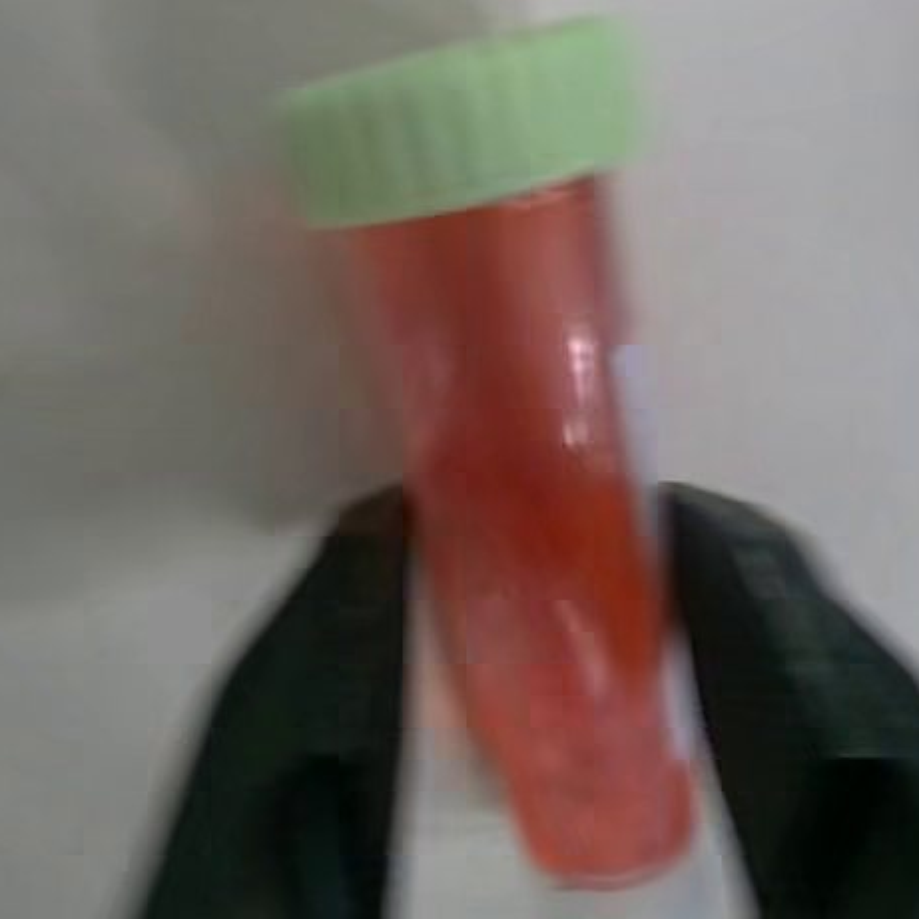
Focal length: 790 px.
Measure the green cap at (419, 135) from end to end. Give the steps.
Real size ≈ 3.7 cm
Edges: (290, 167), (631, 85)
Size in pixels = √((631 − 290)² + (167 − 85)²) = 351 px
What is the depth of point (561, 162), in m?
0.076
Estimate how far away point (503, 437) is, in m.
0.087
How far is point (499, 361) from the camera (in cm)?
8.4
